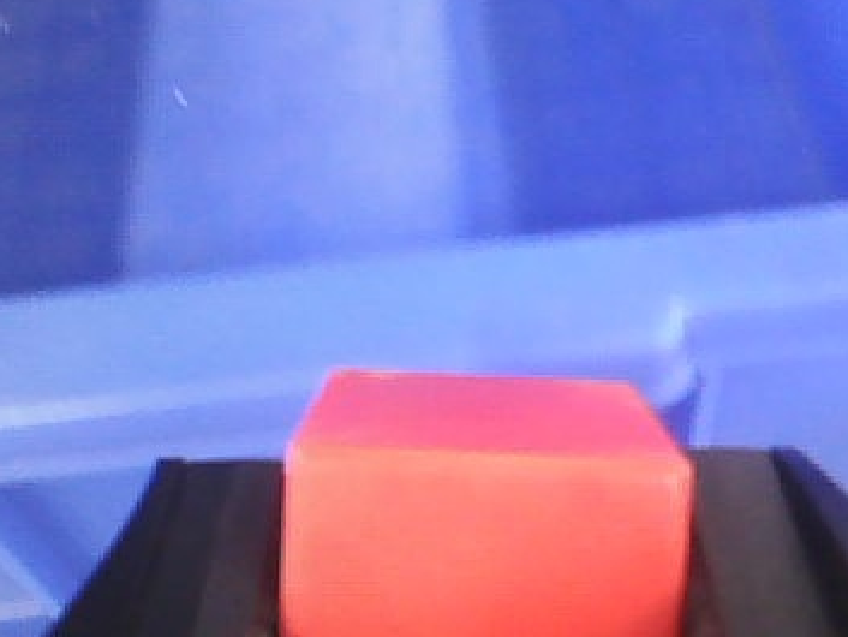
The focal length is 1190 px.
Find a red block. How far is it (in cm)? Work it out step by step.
Position in the image: (488, 530)
Endpoints: (282, 600), (681, 600)
Apparent span = 681 - 282 = 399 px
Actual span ≈ 3.1 cm
Depth = focal length · actual span / apparent span = 1190 · 3.1 / 399 = 9.2 cm
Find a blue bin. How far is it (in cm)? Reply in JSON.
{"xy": [745, 46], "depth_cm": 46.0}
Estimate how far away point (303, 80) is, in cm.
46.4
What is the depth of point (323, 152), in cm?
43.9
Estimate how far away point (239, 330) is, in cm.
18.3
